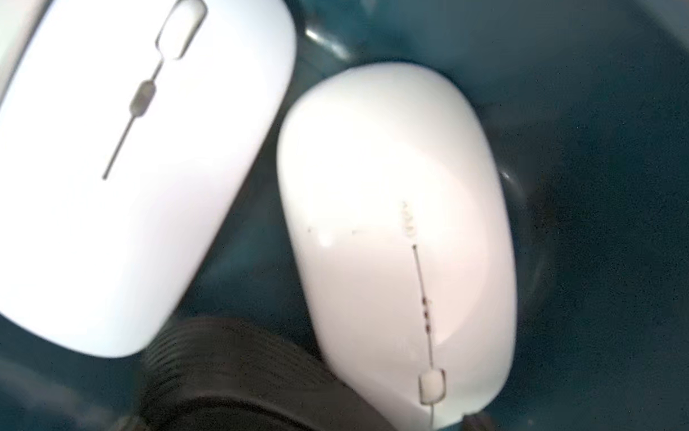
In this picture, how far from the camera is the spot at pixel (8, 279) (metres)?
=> ~0.085 m.
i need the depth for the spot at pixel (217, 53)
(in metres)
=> ~0.087 m.
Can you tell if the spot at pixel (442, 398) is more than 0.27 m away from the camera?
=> No.
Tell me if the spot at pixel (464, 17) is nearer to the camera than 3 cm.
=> No.
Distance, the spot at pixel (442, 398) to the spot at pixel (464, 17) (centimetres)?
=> ~9.1 cm.
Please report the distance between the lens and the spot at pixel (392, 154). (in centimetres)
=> ~9.7 cm.
